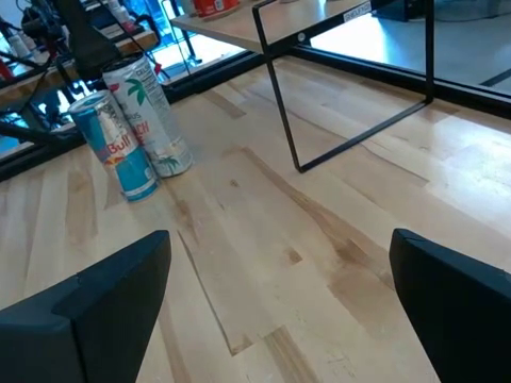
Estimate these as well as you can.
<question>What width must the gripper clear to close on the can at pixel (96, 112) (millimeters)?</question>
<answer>50 millimeters.</answer>
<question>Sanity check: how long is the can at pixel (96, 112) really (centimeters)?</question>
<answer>13.8 centimeters.</answer>
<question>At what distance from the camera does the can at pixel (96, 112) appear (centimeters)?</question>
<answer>39.3 centimeters.</answer>
